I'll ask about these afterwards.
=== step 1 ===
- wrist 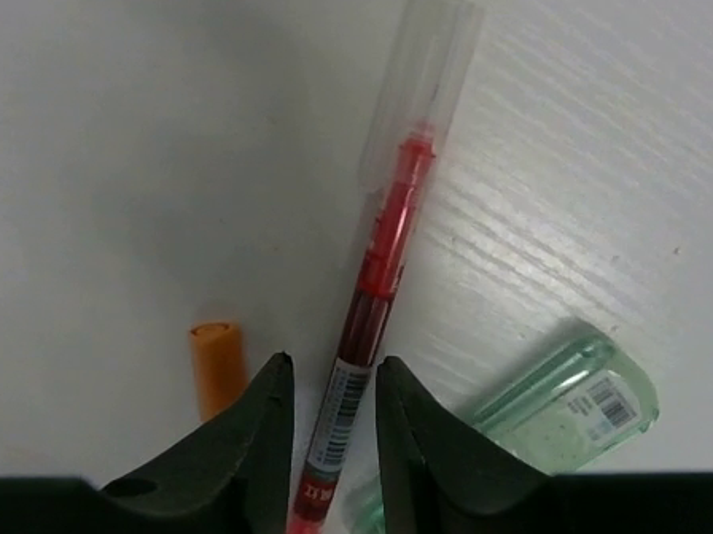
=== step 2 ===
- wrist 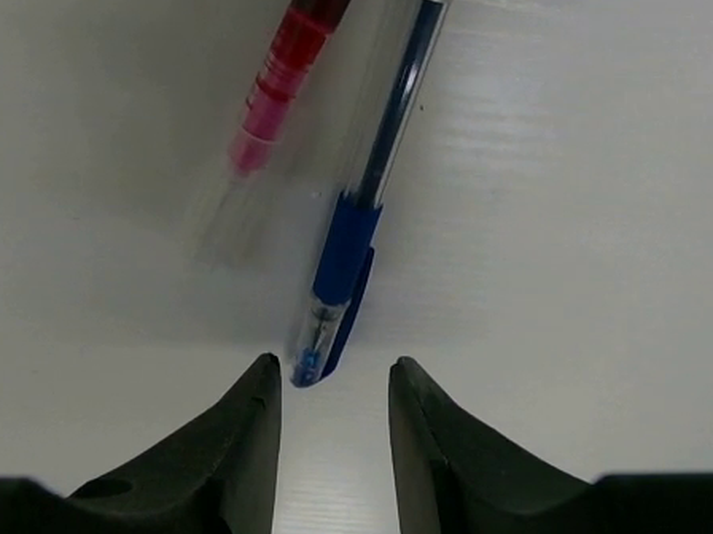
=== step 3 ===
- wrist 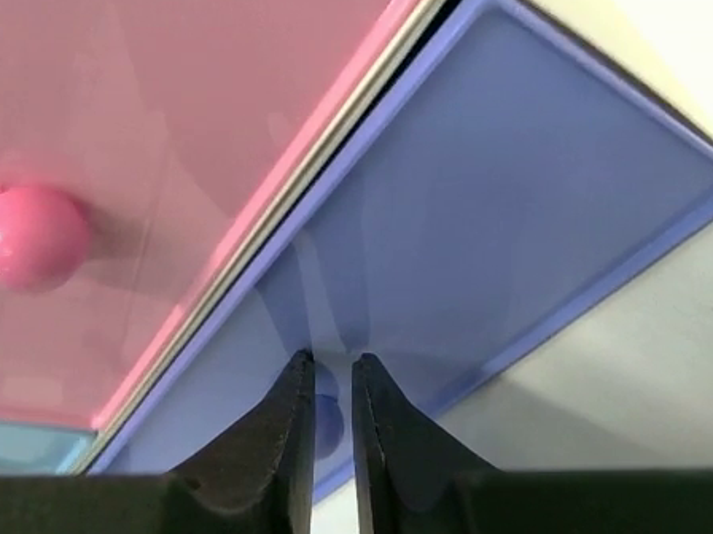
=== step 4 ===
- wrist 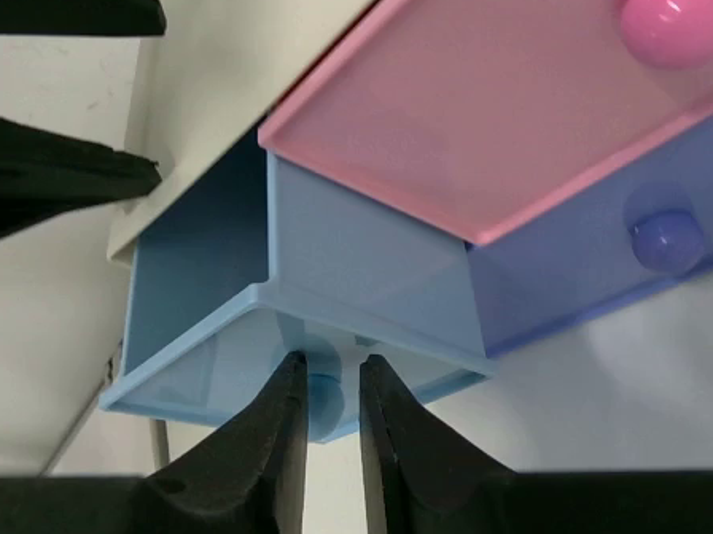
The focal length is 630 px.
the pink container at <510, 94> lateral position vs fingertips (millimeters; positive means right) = +38
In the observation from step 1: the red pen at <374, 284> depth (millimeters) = 147
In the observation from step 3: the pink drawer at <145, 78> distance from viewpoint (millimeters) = 92
